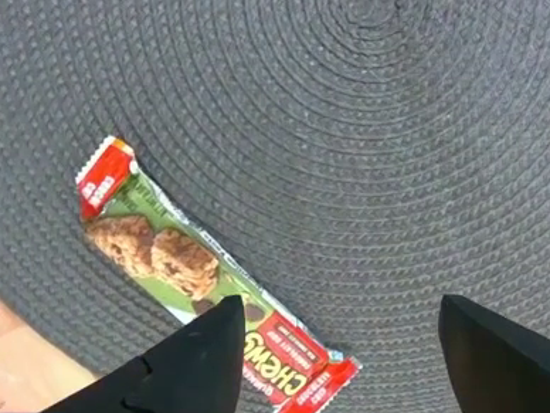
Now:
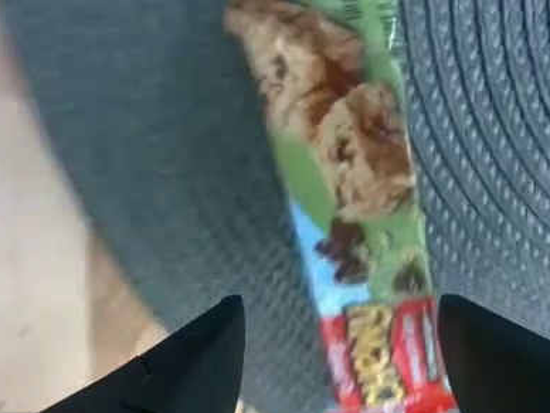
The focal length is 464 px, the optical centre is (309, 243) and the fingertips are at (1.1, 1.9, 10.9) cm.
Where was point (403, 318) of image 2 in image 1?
[268, 334]
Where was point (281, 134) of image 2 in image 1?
[138, 277]
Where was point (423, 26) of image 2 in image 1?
[174, 186]
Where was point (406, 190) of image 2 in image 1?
[215, 269]
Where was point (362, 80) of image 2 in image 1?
[155, 233]
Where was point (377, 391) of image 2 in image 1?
[288, 383]
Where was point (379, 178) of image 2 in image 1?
[198, 271]
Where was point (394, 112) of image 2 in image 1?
[182, 237]
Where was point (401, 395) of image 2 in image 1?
[305, 378]
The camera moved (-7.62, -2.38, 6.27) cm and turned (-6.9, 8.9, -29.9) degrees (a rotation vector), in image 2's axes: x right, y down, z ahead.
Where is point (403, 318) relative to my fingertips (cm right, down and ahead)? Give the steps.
Same point in image 1: (268, 334)
Lens distortion: small
With the camera's turn undone = (268, 334) rotated by (6.9, -8.9, 29.9) degrees = (171, 230)
Shift in x = 171 - 403 = -232 px
Pixels from centre = 171 - 309 = -138 px
Depth = (focal length * move right - pixels from centre * move ahead) / shift = (464 * (-7.62) - (-138) * 6.27) / (-232) = (-3535.68 - (-865.26)) / (-232) = -2670.42 / (-232) = 11.5 cm
Right of the camera = (x - centre x) * depth / focal length = (403 - 309) * 11.5 / 464 = 2.3 cm
Down from the camera = (y - centre y) * depth / focal length = (318 - 243) * 11.5 / 464 = 1.9 cm
From the fingertips = (right, down, depth) - fingertips = (2.3, 1.9, 11.5) - (1.1, 1.9, 10.9) = (1.2, 0.0, 0.6) cm
If I closed now, would that point be between the fingertips? maybe
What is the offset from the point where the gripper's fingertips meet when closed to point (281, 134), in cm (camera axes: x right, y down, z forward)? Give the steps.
Same point in image 1: (138, 277)
Lens distortion: small
With the camera's turn undone = (138, 277) rotated by (6.9, -8.9, 29.9) degrees = (73, 107)
Shift in x = 73 - 281 = -208 px
Pixels from centre = 73 - 309 = -236 px
Depth = (focal length * move right - pixels from centre * move ahead) / shift = (464 * (-7.62) - (-236) * 6.27) / (-208) = (-3535.68 - (-1479.72)) / (-208) = -2055.96 / (-208) = 9.9 cm
Right of the camera = (x - centre x) * depth / focal length = (281 - 309) * 9.9 / 464 = -0.6 cm
Down from the camera = (y - centre y) * depth / focal length = (134 - 243) * 9.9 / 464 = -2.3 cm
From the fingertips = (right, down, depth) - fingertips = (-0.6, -2.3, 9.9) - (1.1, 1.9, 10.9) = (-1.7, -4.2, -1.0) cm
If I closed now, would that point be between the fingertips? no
